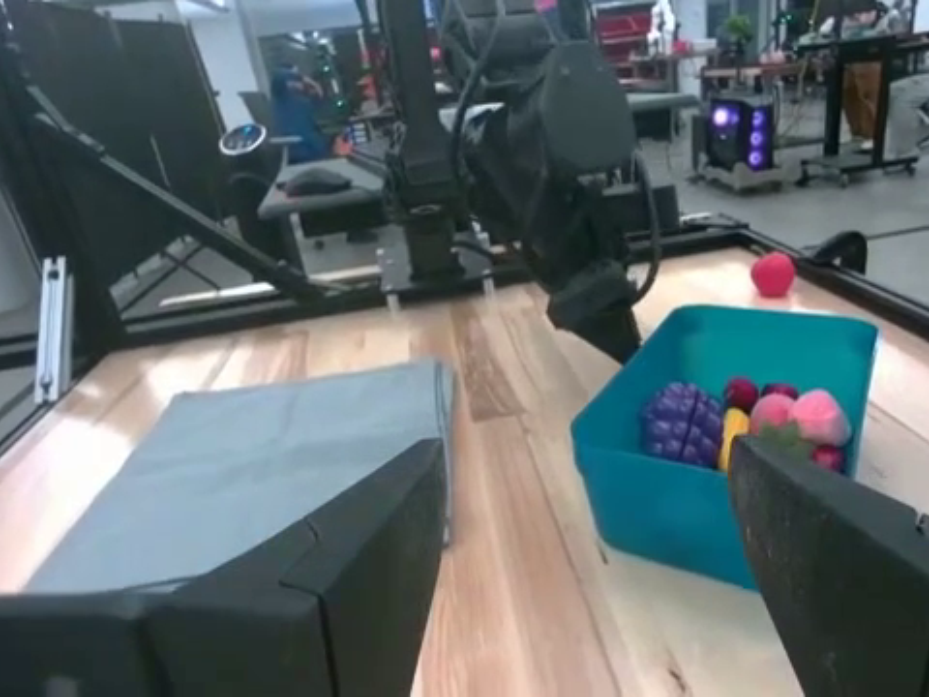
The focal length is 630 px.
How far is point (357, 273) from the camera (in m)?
0.779
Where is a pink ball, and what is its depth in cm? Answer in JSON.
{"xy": [821, 419], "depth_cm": 34.0}
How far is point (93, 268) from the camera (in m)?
0.629
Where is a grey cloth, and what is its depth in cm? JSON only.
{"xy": [248, 454], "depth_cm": 43.9}
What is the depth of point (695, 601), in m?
0.287
